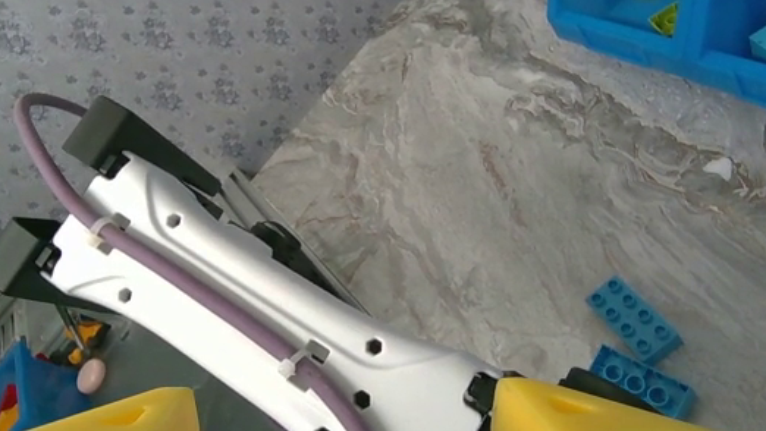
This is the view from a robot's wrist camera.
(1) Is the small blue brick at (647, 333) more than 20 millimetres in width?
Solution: Yes.
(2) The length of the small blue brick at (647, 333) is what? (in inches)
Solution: 2.5
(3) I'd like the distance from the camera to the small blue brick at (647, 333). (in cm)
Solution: 41.2
